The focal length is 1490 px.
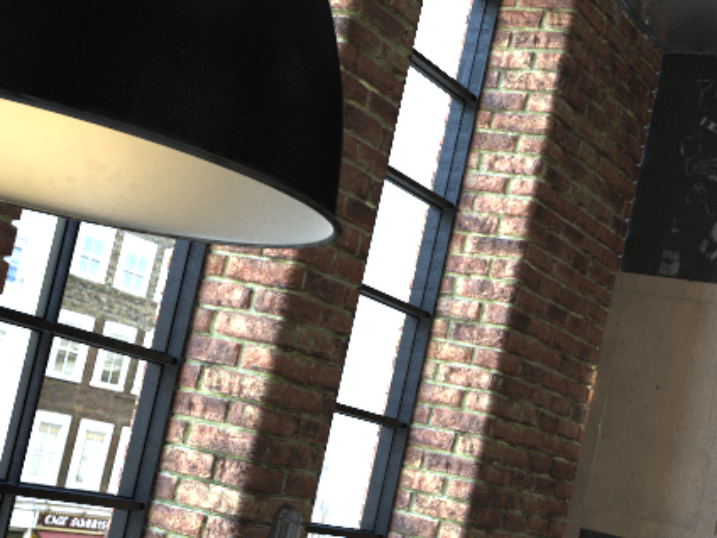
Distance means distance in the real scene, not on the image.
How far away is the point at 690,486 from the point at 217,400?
82.0 inches

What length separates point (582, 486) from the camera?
5.02 meters

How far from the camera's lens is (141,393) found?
3395 millimetres

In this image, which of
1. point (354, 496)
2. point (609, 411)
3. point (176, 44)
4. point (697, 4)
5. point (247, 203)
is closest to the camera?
point (176, 44)

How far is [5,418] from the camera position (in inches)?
119

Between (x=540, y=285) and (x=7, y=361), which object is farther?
(x=540, y=285)

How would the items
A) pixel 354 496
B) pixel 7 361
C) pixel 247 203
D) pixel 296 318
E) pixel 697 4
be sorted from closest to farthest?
pixel 247 203
pixel 7 361
pixel 296 318
pixel 354 496
pixel 697 4

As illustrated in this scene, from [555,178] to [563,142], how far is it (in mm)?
114

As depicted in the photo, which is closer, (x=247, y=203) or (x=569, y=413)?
(x=247, y=203)

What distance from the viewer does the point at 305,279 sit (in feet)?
11.2

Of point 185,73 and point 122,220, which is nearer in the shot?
point 185,73

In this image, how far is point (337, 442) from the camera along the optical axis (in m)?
4.21

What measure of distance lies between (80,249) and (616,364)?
2440 mm

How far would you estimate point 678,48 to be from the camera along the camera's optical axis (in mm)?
5207

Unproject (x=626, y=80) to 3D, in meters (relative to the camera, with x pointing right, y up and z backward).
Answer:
(0.88, 0.62, -4.98)

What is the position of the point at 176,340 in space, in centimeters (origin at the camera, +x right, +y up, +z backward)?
(-42, -17, -345)

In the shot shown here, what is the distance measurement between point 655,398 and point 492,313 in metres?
0.85

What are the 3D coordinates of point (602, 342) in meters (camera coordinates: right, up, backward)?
(0.83, -0.25, -5.10)

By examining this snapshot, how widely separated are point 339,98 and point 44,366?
6.85 feet

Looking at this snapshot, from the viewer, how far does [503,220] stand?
4.50 metres

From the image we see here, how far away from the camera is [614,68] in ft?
16.0

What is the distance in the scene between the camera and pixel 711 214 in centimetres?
505

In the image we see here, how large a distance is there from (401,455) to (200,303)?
1213 mm
